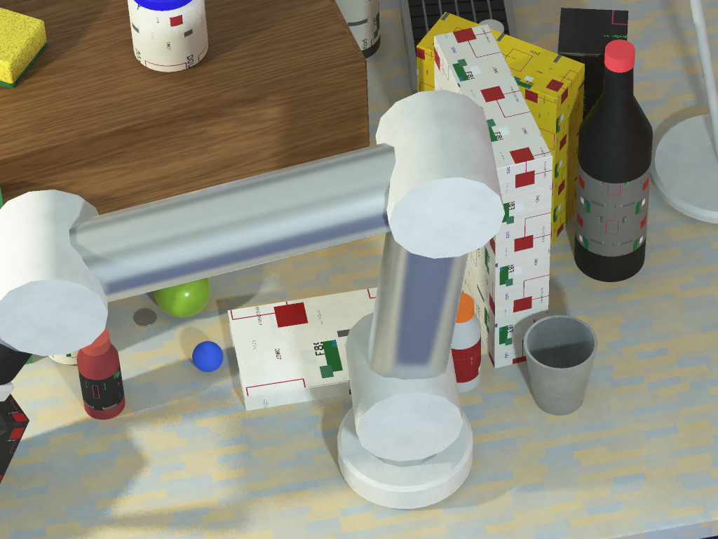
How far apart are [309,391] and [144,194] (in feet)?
0.887

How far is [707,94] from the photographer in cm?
292.6

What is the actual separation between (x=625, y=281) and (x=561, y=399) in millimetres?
205

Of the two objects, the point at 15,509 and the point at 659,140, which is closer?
the point at 15,509

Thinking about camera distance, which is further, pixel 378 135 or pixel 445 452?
pixel 445 452

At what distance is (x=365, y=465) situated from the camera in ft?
8.950

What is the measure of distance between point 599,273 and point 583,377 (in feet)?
0.633

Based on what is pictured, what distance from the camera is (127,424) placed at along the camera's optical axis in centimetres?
281.9

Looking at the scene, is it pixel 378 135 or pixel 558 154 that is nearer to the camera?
pixel 378 135

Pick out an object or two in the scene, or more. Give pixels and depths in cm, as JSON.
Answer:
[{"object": "coin", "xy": [145, 318], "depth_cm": 291.5}, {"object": "bottle", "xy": [101, 378], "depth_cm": 277.7}]

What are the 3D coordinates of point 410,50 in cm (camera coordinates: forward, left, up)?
(316.7, -5.9, 25.2)

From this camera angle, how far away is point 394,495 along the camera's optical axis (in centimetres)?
271.5

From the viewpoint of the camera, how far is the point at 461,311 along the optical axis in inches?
108.60

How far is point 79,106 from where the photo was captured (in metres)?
2.811

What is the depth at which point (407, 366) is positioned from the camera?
2615 mm

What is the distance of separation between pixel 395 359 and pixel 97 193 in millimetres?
414

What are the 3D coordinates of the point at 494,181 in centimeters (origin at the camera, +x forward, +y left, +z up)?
(244.1, -12.1, 7.8)

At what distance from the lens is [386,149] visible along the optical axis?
2.465 meters
